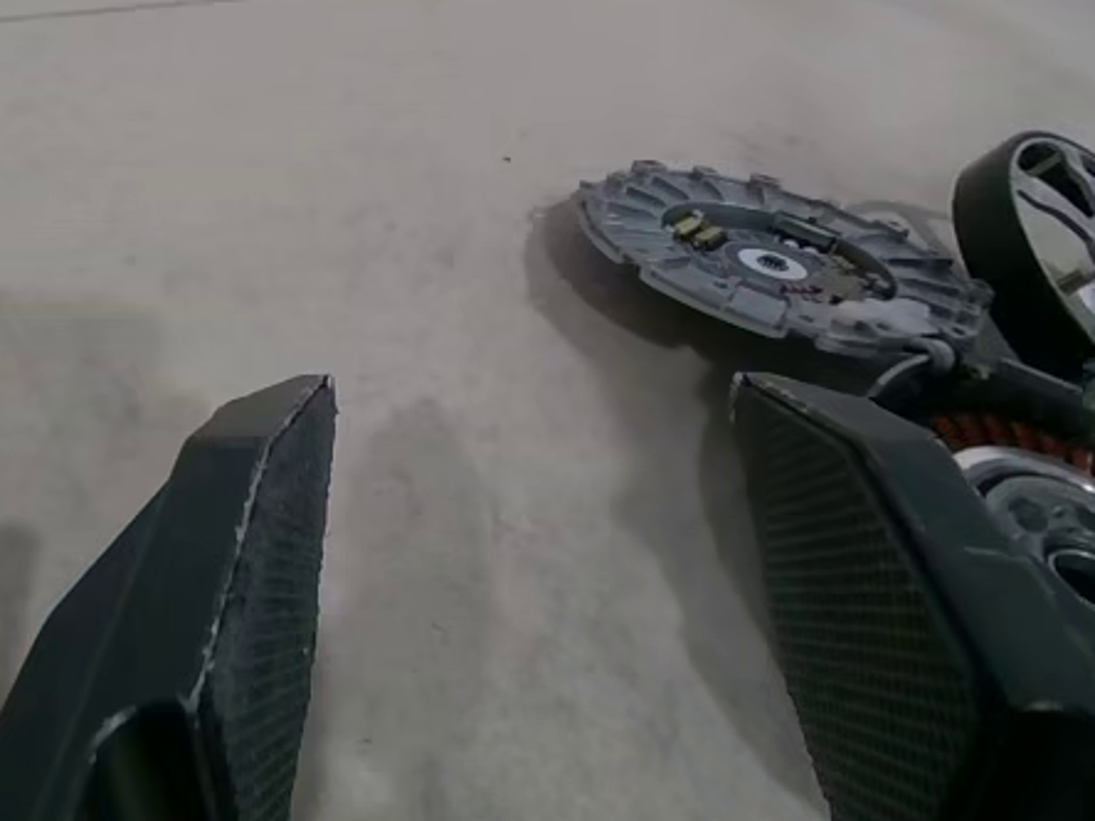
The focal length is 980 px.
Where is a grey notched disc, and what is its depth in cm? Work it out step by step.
Location: (778, 262)
Opposite edges: (581, 188), (974, 334)
Size in pixels = sqrt((974 - 581)^2 + (334 - 188)^2) = 419 px
Actual size: about 8.3 cm
Depth = focal length * actual size / size in pixels = 980 * 8.3 / 419 = 19.4 cm
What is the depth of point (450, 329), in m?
0.184
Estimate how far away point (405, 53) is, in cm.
25.5
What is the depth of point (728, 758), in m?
0.136
